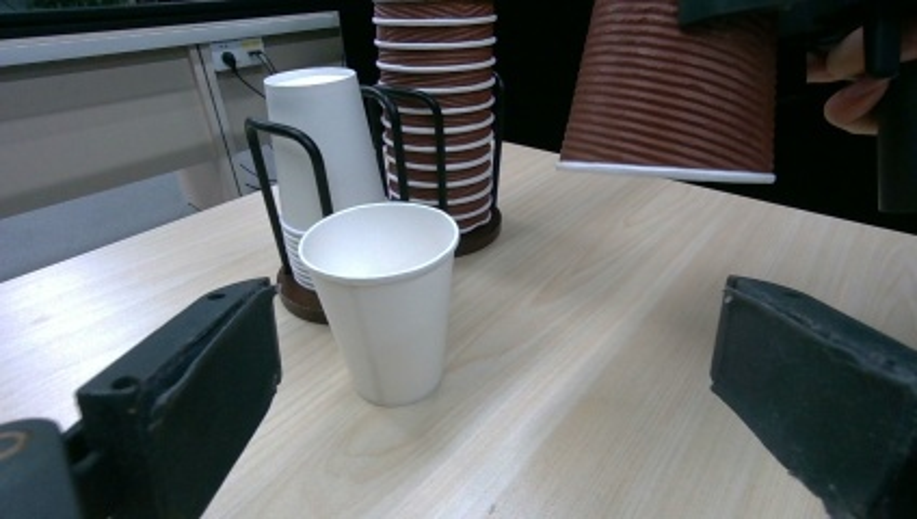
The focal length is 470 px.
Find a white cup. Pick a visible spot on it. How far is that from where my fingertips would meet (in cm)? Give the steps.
Where the fingertips would meet: at (498, 291), depth ≈ 11.4 cm
White cup: at (377, 251), depth ≈ 26.0 cm
Forward = object depth − fingertip depth = 26.0 − 11.4 = 14.6 cm
Right of the fingertips ≈ -5.4 cm
Down from the fingertips ≈ -1.2 cm
Distance = √(forward² + right² + down²) = √(14.6² + (-5.4)² + (-1.2)²) = 15.6 cm
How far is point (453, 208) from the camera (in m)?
0.36
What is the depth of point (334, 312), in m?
0.22
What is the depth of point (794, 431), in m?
0.07
